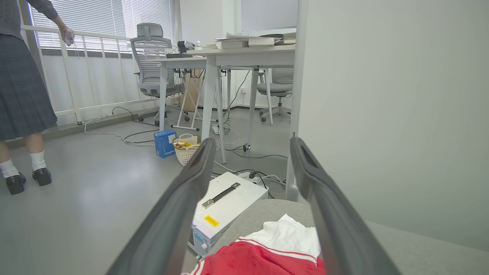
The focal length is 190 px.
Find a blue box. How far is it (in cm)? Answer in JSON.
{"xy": [165, 136], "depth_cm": 150.0}
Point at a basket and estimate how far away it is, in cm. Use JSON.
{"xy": [184, 153], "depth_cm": 133.8}
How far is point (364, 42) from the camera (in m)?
0.478
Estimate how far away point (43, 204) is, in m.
0.992
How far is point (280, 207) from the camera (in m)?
0.444
